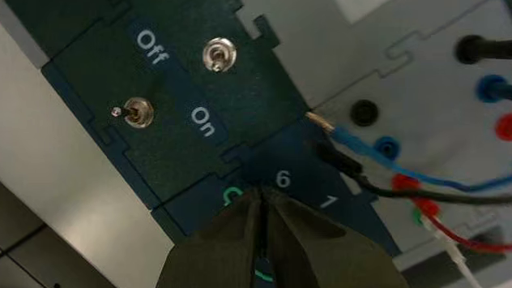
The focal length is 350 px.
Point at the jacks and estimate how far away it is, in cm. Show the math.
Location: (363, 113)
Edges: (354, 103), (374, 123)
Apparent size = sqrt((374 - 354)^2 + (123 - 103)^2) = 28 px
Actual size: about 1.4 cm
Distance from the camera = focal length * actual size / apparent size = 350 * 1.4 / 28 = 17.5 cm
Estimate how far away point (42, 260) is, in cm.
44.3
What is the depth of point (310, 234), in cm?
9.0
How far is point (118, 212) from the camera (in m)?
0.304
